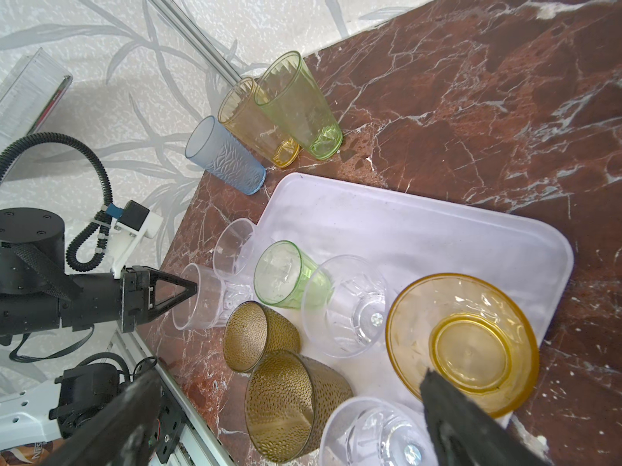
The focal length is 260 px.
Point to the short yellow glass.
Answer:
[462,343]

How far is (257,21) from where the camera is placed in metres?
0.631

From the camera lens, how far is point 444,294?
0.213 m

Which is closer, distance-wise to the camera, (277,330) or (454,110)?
(277,330)

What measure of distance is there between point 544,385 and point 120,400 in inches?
11.10

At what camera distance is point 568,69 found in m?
0.295

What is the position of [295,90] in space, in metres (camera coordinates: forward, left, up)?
(0.341, 0.022, 0.172)

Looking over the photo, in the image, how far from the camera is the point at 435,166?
1.100 ft

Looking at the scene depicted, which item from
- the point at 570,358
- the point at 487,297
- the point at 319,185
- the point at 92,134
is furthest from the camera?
the point at 92,134

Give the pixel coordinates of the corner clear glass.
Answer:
(207,302)

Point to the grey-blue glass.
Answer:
[226, 155]

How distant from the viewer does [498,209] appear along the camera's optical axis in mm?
280

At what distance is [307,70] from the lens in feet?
1.147

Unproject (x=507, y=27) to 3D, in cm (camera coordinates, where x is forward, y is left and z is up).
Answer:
(35.3, -24.3, 23.9)

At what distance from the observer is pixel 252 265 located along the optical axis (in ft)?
1.471

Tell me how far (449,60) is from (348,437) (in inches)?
17.49

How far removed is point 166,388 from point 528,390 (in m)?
0.516

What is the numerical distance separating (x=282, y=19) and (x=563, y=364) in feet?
2.386

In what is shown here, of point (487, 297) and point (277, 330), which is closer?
point (487, 297)

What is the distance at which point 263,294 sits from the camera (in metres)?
0.309
